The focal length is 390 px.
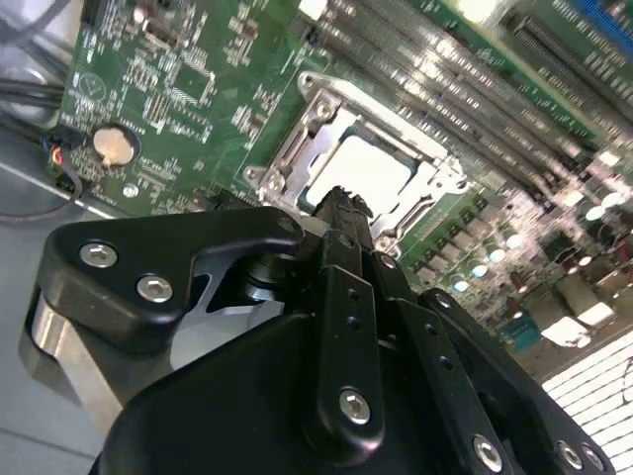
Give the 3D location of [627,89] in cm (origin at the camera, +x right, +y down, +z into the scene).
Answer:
(13.9, -6.5, 17.2)

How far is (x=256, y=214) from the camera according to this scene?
0.354 feet

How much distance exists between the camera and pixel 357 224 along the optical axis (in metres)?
0.142

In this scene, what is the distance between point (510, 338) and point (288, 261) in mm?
217

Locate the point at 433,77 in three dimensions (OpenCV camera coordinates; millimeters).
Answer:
(53, -70, 173)

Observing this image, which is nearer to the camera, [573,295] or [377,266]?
[377,266]

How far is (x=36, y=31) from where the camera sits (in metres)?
0.185

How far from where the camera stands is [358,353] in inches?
2.93

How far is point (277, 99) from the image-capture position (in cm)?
18.4

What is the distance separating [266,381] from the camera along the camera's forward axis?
0.222ft

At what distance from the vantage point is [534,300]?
240 millimetres

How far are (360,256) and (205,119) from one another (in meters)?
0.117

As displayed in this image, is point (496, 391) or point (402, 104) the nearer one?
point (496, 391)

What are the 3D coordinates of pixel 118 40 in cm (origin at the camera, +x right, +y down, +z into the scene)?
(-8.7, -8.7, 17.2)

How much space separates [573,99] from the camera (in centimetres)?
17.6

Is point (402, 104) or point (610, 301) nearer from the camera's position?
point (402, 104)

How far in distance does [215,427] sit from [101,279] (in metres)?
0.031

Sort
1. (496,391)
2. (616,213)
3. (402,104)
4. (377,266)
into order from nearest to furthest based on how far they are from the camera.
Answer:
(496,391), (377,266), (402,104), (616,213)

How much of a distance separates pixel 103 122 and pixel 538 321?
0.263 m

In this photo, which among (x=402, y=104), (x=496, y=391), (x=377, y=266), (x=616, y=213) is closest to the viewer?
(x=496, y=391)

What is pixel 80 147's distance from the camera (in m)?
0.203

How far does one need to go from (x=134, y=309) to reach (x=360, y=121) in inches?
5.76

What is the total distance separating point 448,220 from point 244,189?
113 mm
